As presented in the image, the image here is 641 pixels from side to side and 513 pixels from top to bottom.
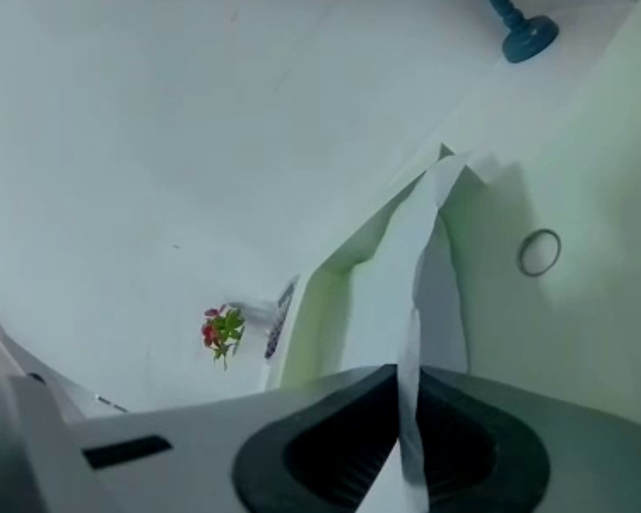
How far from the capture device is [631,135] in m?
0.065

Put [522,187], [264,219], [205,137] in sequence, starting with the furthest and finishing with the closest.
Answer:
[264,219] → [205,137] → [522,187]

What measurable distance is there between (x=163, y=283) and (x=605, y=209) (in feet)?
2.301

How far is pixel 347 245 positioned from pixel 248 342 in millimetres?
381

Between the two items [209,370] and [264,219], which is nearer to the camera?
[264,219]

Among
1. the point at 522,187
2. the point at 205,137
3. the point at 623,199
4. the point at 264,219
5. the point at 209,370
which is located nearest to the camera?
the point at 623,199

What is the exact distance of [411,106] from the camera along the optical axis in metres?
0.293

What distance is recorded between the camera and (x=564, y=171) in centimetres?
10.4

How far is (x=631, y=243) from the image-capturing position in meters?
0.058

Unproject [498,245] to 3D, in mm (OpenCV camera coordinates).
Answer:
(108, -6, 133)

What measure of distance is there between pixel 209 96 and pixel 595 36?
1.489 ft

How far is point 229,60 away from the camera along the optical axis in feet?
0.977

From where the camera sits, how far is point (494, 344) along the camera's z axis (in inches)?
4.35

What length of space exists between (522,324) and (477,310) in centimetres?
3.1

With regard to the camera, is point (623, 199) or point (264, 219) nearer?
point (623, 199)

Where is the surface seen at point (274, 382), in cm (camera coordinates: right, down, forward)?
(-4.8, 11.9, 24.5)

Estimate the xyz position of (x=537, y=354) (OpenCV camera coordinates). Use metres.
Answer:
(0.096, 0.048, 0.087)

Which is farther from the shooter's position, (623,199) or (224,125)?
(224,125)

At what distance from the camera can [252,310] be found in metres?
0.582

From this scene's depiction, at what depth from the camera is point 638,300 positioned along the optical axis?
51 millimetres

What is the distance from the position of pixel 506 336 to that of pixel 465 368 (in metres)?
0.030

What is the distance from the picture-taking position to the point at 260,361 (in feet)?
1.722

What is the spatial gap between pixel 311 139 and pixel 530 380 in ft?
1.173
